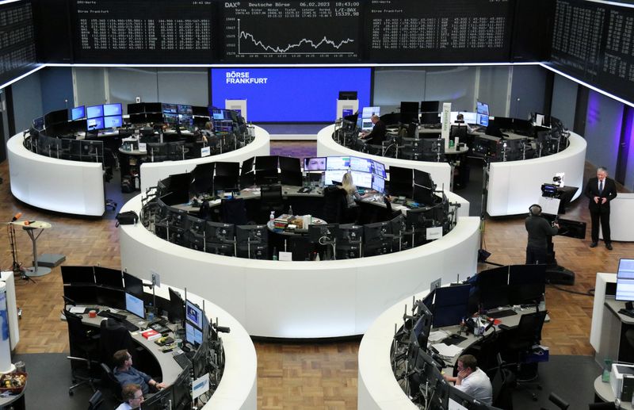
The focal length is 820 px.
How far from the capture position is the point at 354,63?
19.3 m

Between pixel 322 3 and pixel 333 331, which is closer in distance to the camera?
pixel 333 331

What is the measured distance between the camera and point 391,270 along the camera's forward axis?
10102 millimetres

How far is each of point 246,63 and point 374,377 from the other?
42.6 ft

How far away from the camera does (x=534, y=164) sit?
14750 mm

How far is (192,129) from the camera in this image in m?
17.8

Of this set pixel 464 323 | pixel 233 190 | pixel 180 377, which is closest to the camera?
pixel 180 377

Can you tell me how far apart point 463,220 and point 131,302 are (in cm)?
498

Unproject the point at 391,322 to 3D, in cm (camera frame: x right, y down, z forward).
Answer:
(78, 122, 848)

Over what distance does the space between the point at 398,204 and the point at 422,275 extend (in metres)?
2.59

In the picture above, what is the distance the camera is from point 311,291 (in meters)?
9.87

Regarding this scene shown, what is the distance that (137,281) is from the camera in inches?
352

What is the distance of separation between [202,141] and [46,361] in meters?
6.74

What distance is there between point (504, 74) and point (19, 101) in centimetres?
1178

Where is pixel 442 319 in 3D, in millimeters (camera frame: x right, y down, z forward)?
(1370, 1253, 8914)

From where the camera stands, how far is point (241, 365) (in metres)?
7.57

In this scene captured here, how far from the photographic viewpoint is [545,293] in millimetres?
11789

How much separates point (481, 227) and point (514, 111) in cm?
925

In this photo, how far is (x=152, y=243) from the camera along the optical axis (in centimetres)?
1049

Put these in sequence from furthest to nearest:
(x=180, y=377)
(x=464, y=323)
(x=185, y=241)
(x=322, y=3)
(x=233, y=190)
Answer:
1. (x=322, y=3)
2. (x=233, y=190)
3. (x=185, y=241)
4. (x=464, y=323)
5. (x=180, y=377)

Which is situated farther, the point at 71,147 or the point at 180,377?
the point at 71,147

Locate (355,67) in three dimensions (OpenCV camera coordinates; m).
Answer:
(0.95, -3.39, 20.20)

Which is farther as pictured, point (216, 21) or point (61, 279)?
point (216, 21)
